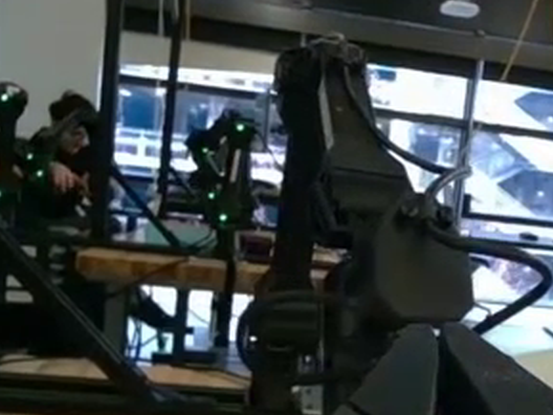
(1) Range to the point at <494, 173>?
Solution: 4.343 m
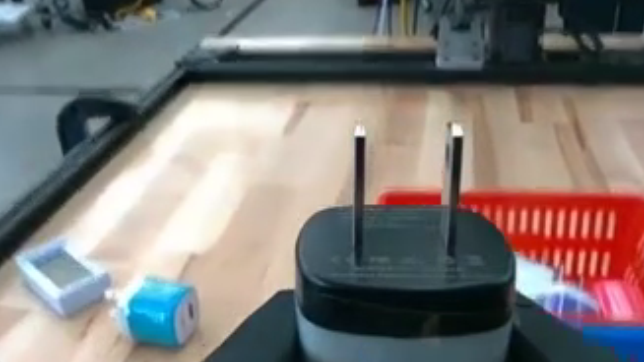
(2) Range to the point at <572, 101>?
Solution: 0.622 m
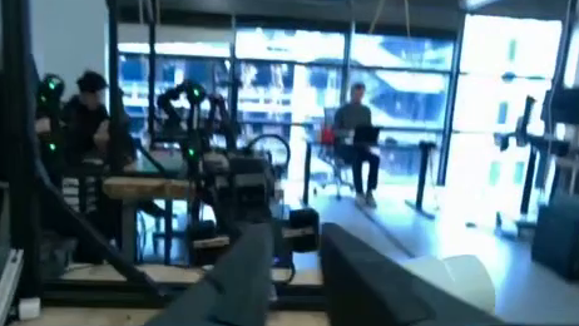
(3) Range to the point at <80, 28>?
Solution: 3.385 m
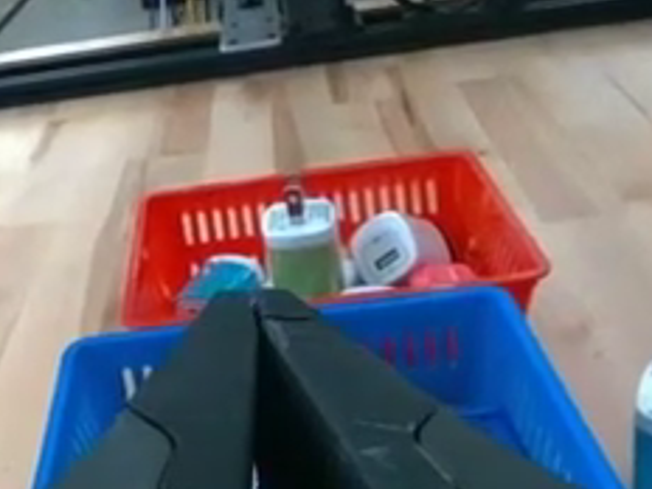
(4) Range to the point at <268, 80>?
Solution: 0.718 m
